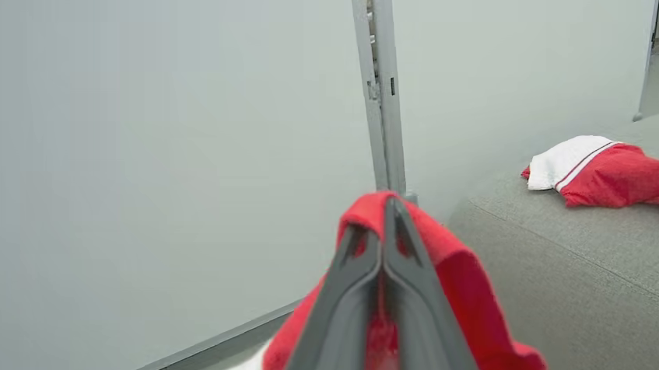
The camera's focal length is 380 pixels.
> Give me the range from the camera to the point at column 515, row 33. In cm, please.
86 centimetres
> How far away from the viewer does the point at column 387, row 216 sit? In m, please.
0.09 metres
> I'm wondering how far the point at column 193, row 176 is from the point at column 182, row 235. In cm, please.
11 centimetres
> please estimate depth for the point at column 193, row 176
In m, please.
0.67 metres
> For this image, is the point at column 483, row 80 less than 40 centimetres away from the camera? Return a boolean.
False
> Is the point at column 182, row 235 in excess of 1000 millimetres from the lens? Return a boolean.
False
